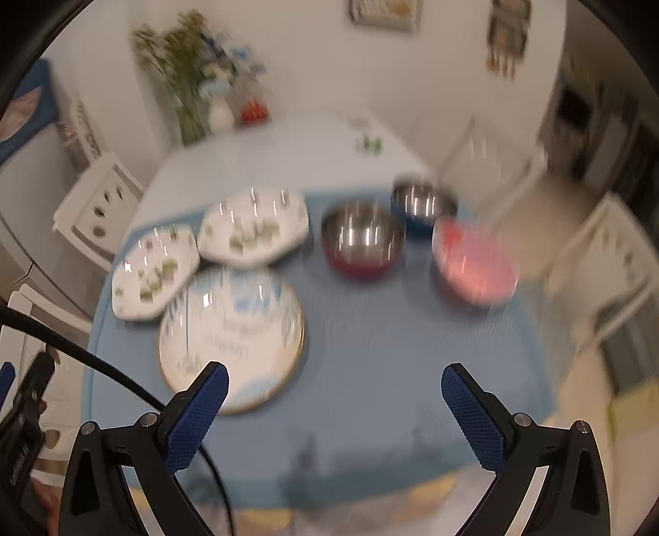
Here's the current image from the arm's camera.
Please report the distance between the lens and the spot at pixel (x=344, y=135).
Options: 66.9 cm | 34.7 cm
66.9 cm

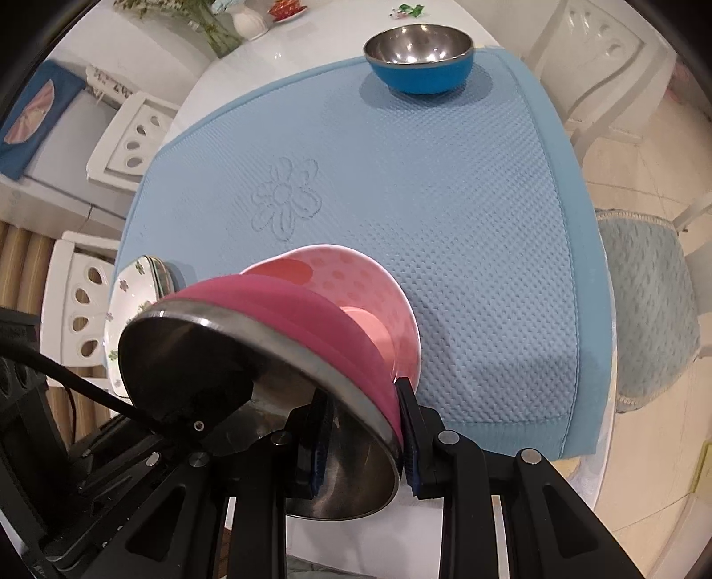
Please report the distance between the lens and the spot at pixel (x=233, y=243).
Options: 27.7 cm | 56.7 cm
27.7 cm

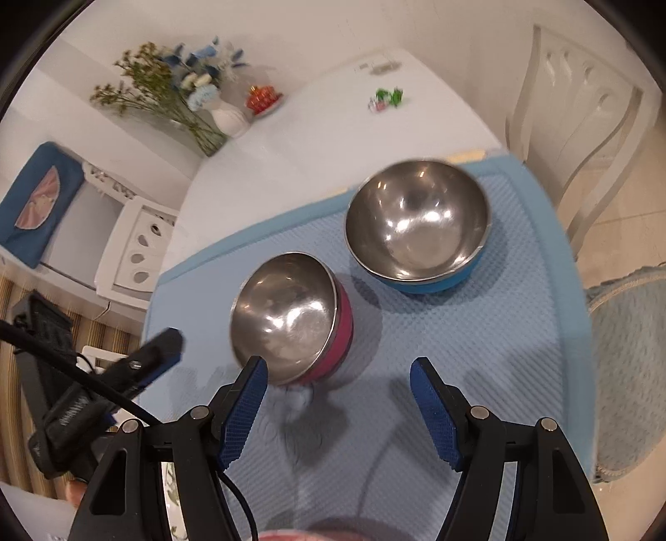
Please report the distance between the lens and the spot at pixel (x=434, y=119).
Options: 15.7 cm | 8.1 cm | 30.7 cm | 4.1 cm
30.7 cm

